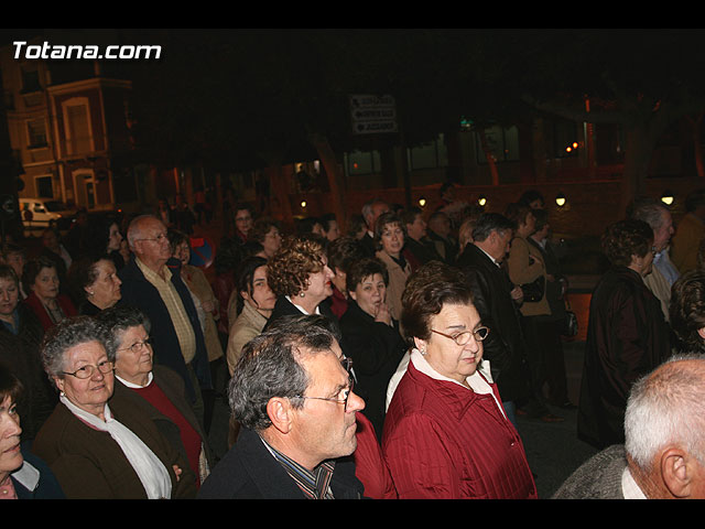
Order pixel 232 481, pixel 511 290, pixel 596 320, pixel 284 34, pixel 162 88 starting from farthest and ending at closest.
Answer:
pixel 162 88
pixel 284 34
pixel 511 290
pixel 596 320
pixel 232 481

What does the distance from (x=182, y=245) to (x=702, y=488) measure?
604 centimetres

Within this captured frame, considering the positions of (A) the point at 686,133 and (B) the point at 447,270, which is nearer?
(B) the point at 447,270

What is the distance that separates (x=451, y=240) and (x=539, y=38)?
17.8 feet

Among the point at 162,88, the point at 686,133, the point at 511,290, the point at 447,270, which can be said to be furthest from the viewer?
the point at 686,133

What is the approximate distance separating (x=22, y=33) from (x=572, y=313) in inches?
327

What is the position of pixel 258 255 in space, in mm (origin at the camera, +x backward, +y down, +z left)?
(-6785, -95, 959)

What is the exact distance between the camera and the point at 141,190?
47406mm

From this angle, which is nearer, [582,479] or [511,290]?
[582,479]

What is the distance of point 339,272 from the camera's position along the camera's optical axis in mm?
5641

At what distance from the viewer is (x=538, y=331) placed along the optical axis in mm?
6727

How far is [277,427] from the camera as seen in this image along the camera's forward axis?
2338 mm

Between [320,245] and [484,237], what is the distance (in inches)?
55.5

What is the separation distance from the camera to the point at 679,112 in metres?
14.5

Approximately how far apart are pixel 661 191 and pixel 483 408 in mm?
20544

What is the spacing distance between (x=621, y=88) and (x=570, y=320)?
940 centimetres

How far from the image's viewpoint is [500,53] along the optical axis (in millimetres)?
12812

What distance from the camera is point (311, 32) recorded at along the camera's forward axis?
1723cm

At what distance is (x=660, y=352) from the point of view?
4.33 meters

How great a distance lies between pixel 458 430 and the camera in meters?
2.87

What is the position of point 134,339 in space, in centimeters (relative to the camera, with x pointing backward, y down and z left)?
(-383, 43, 125)

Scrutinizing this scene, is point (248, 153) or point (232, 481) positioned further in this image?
point (248, 153)

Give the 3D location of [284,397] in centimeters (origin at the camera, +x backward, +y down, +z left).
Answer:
(-234, 47, 24)
